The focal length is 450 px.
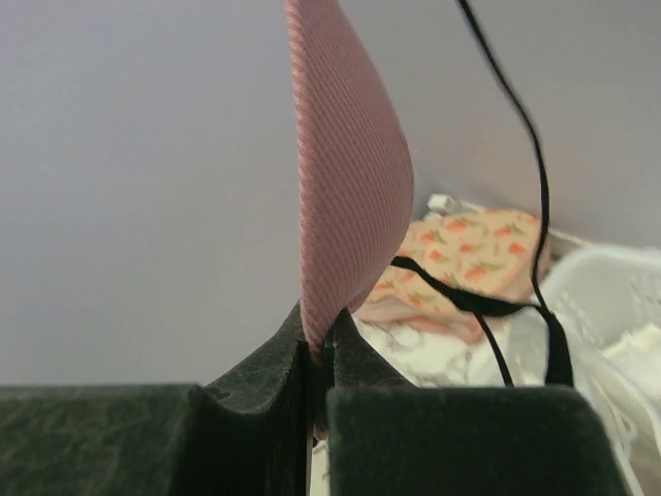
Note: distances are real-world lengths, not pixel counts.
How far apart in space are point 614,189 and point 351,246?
399mm

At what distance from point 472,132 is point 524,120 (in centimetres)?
9.8

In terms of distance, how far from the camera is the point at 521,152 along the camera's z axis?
18.77 inches

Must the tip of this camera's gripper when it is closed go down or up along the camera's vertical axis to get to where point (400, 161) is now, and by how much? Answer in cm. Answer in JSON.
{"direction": "up", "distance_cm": 4.2}

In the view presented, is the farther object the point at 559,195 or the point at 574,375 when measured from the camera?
the point at 559,195

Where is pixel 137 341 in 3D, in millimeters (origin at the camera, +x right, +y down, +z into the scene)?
(-284, 138, 664)

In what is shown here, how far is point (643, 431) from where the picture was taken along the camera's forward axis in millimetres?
242

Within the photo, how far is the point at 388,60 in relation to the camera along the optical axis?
538 millimetres

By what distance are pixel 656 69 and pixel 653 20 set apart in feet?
0.117

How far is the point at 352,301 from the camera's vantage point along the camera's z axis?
0.121 m

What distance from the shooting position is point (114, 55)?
55.0 centimetres

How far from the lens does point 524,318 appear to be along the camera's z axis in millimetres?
476

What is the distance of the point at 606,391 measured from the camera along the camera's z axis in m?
0.268

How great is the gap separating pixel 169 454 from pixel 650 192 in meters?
0.449

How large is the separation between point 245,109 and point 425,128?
0.826ft

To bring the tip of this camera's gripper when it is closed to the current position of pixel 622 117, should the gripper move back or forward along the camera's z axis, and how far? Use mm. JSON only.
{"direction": "forward", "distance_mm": 184}

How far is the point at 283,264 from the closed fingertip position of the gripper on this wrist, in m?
0.577

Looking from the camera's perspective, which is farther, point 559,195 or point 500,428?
point 559,195

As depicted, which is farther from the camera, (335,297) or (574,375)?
(574,375)

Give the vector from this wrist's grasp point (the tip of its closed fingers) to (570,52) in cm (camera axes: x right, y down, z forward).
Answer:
(17.9, -16.3, 17.2)

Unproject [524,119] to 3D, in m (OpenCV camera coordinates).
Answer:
(0.187, -0.124, 0.426)

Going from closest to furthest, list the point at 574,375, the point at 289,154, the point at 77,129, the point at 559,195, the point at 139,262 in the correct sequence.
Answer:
the point at 574,375 < the point at 559,195 < the point at 77,129 < the point at 139,262 < the point at 289,154

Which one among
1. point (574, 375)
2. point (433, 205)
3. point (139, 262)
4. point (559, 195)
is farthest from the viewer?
point (433, 205)

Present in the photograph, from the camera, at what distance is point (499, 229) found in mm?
572

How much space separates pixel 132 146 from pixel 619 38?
1.765 feet

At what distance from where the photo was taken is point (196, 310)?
686 mm

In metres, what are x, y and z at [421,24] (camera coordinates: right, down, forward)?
(0.089, -0.217, 0.431)
